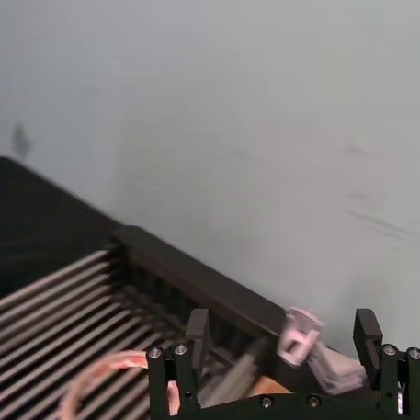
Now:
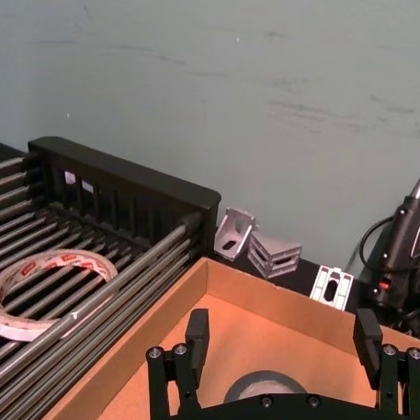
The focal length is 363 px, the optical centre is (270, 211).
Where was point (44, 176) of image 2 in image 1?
[122, 265]
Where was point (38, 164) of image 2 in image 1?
[117, 255]
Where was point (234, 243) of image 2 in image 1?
[297, 344]
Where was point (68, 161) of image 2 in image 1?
[145, 259]
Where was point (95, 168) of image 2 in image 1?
[169, 271]
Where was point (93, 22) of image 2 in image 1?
[177, 114]
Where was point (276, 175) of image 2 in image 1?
[345, 283]
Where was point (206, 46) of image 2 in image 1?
[283, 151]
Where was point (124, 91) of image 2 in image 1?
[200, 178]
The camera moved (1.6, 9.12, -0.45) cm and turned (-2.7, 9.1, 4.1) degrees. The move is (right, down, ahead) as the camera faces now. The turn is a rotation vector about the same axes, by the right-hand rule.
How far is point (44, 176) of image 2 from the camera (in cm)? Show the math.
In image 1: (122, 265)
Lens distortion: small
Corrected for the turn = (122, 265) rotated by (2.7, -9.1, -4.1) degrees = (55, 265)
Parallax in y = 265 − 176 = 89 px
Pixels from centre = 265 − 211 = 54 px
Depth = (focal length × move down − pixels from centre × move ahead) / parallax = (363 × 9.12 − 54 × (-0.45)) / 89 = (3310.56 − (-24.3)) / 89 = 3334.86 / 89 = 37.5 cm
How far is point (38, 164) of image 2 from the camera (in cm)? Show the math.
In image 1: (117, 255)
Lens distortion: small
Corrected for the turn = (117, 255) rotated by (2.7, -9.1, -4.1) degrees = (48, 255)
Parallax in y = 255 − 164 = 91 px
Pixels from centre = 255 − 211 = 44 px
Depth = (focal length × move down − pixels from centre × move ahead) / parallax = (363 × 9.12 − 44 × (-0.45)) / 91 = (3310.56 − (-19.8)) / 91 = 3330.36 / 91 = 36.6 cm
